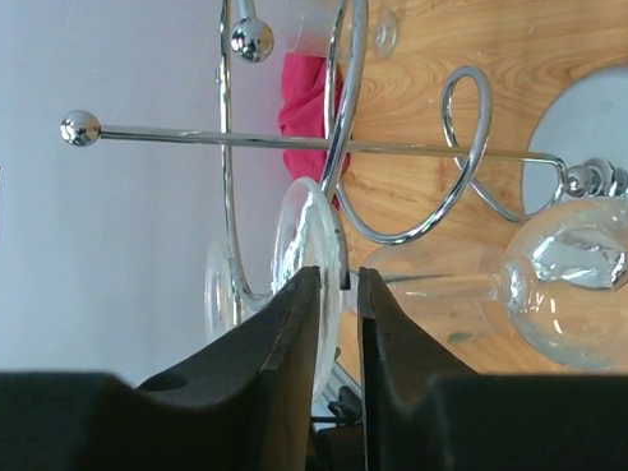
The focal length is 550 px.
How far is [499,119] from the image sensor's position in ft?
1.438

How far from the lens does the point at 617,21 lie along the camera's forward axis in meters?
0.329

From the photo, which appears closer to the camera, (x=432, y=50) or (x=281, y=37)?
(x=432, y=50)

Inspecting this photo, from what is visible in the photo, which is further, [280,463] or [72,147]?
[72,147]

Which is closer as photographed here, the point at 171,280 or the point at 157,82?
the point at 157,82

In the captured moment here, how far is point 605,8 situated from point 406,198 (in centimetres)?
28.7

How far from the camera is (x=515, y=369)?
426mm

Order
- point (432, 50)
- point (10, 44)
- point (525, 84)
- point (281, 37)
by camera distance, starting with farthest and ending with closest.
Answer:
point (281, 37) > point (10, 44) > point (432, 50) > point (525, 84)

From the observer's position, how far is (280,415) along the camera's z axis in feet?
0.270

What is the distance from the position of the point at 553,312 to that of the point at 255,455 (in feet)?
0.568

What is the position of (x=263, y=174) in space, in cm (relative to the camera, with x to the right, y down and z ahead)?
(-7.5, -9.5, 85.4)

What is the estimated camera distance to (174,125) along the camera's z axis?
79.6 cm

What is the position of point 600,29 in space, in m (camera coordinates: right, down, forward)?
(0.190, -0.136, 0.340)

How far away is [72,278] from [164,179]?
0.612ft

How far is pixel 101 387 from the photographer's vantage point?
1.42 inches

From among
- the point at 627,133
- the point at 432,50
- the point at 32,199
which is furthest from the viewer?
the point at 32,199

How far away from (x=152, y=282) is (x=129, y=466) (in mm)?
831

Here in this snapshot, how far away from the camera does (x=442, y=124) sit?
520 millimetres

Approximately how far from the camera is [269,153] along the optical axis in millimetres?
850

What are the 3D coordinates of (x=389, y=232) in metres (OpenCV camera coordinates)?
(0.088, -0.003, 0.621)

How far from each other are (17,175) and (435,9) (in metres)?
0.572

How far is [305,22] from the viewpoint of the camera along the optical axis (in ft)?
2.079

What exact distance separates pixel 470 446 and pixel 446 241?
0.488 metres
